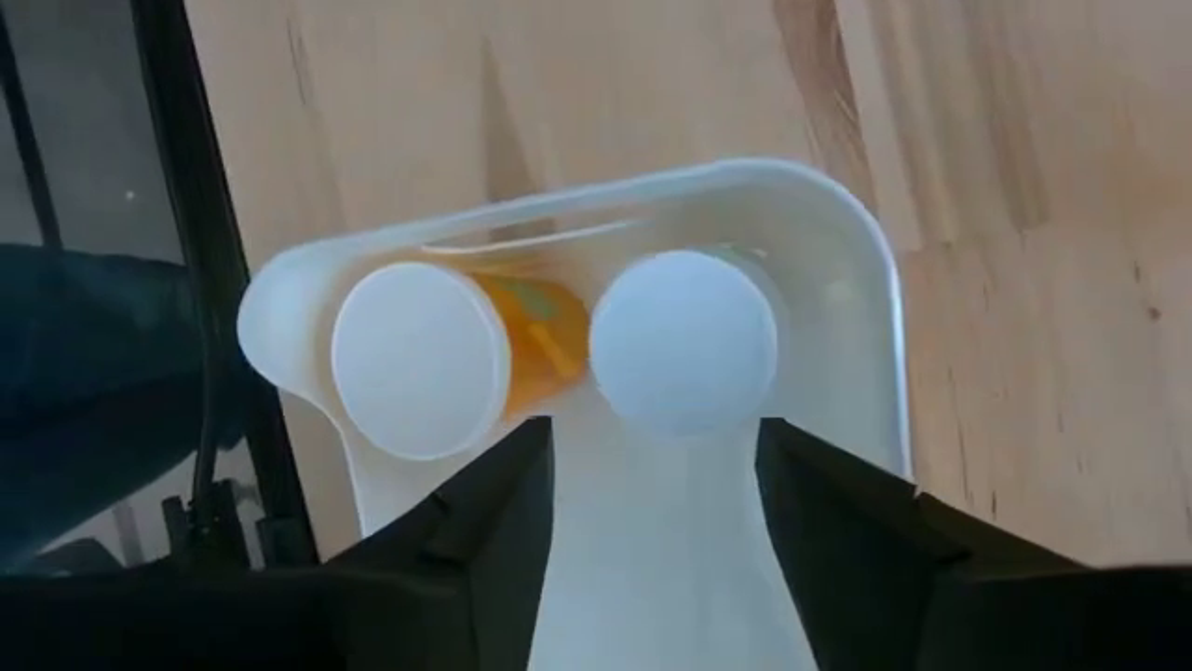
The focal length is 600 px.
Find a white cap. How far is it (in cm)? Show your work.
Position in the image: (419, 338)
Opposite edges: (420, 263), (420, 459)
Apparent size = 459 − 263 = 196 px
Real size ≈ 4.4 cm
Distance from the camera = focal length × real size / apparent size = 600 × 4.4 / 196 = 13.5 cm
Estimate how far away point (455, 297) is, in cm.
13.0
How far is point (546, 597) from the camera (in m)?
0.21
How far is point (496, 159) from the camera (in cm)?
20.1
